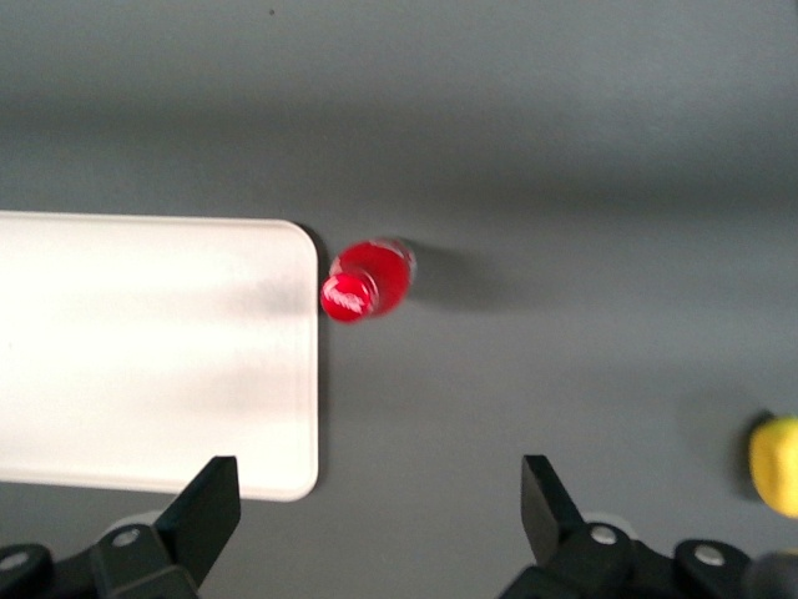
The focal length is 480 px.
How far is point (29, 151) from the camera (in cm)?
42.8
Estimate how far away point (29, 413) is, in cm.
46.8
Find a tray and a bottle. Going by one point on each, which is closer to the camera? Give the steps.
Tray: at (158, 337), depth: about 44.7 cm
Bottle: at (369, 280), depth: about 26.0 cm
Compare the depths: 26.0 < 44.7
Closer to the camera: bottle
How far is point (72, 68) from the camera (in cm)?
41.4
